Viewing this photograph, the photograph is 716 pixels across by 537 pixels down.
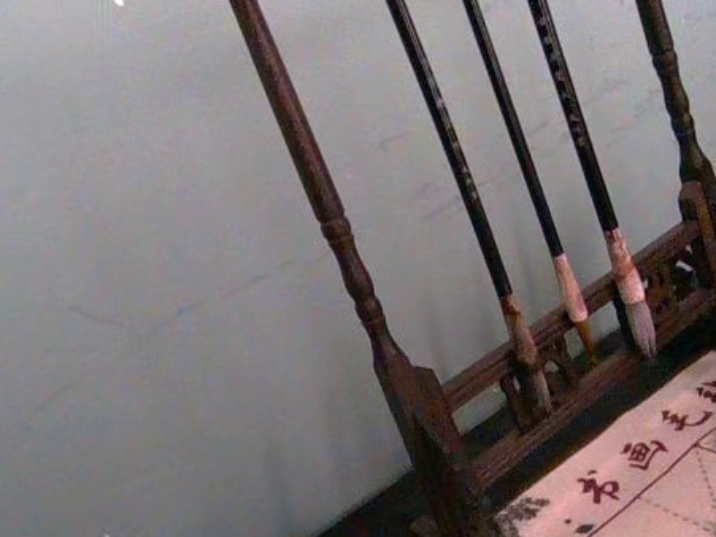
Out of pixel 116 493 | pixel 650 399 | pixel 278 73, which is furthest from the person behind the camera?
pixel 116 493

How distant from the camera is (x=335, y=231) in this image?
235mm

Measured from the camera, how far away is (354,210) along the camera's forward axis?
1.326ft

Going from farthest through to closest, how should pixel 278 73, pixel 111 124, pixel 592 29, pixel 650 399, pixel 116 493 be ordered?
pixel 592 29
pixel 116 493
pixel 111 124
pixel 650 399
pixel 278 73

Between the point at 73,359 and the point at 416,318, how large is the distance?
220mm

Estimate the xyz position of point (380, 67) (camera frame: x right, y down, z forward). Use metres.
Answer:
(0.014, -0.128, 0.399)

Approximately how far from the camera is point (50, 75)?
31.8 centimetres

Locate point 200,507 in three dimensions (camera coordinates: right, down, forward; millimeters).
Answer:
(-98, 149, 384)

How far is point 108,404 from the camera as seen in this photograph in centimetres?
35.5

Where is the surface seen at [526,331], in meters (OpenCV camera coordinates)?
(0.075, 0.028, 0.287)

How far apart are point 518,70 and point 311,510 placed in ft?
1.094

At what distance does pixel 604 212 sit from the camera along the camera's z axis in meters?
0.314

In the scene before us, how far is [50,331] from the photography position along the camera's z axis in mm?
337

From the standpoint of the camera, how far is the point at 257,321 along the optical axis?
38.5cm

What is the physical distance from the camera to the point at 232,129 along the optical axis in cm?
36.3

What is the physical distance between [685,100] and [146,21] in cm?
28.9

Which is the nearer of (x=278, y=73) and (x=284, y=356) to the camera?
(x=278, y=73)

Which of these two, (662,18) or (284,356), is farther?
(284,356)

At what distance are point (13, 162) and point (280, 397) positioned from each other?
0.207 m

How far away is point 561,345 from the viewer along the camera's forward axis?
0.304m

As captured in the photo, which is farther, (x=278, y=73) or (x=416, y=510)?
(x=416, y=510)

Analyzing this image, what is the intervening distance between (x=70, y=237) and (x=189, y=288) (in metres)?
0.072

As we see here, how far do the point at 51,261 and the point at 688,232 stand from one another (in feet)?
1.122
